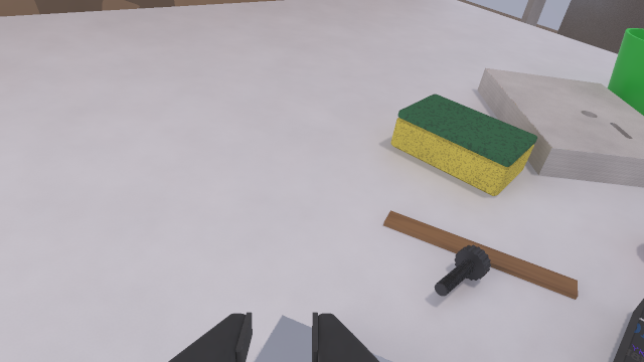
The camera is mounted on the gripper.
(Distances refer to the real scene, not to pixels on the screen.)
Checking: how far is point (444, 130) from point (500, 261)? 11.5 cm
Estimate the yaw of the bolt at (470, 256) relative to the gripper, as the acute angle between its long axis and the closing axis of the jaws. 44°
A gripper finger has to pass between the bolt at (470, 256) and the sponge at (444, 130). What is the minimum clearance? 8.8 cm
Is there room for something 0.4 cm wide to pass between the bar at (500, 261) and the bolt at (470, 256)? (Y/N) Y
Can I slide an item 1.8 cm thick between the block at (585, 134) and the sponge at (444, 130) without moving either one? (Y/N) N
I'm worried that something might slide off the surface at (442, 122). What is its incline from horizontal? 0°
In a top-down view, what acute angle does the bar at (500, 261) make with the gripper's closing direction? 25°
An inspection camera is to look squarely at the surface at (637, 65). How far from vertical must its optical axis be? 81°
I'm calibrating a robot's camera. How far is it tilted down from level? 34°
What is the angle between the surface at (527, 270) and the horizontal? 1°
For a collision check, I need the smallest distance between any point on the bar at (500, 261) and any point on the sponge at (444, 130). 6.6 cm
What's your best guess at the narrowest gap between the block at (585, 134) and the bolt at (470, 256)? 15.3 cm
